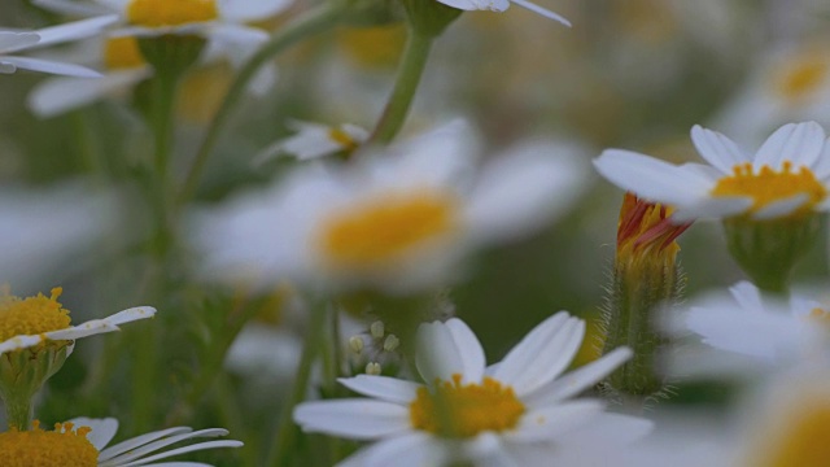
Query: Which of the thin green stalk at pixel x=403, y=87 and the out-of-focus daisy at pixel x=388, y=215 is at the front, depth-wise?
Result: The out-of-focus daisy.
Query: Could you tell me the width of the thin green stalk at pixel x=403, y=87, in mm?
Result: 2 millimetres.
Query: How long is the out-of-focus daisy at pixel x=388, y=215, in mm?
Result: 24 millimetres.
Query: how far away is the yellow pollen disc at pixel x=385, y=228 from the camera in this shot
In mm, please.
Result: 128 millimetres.
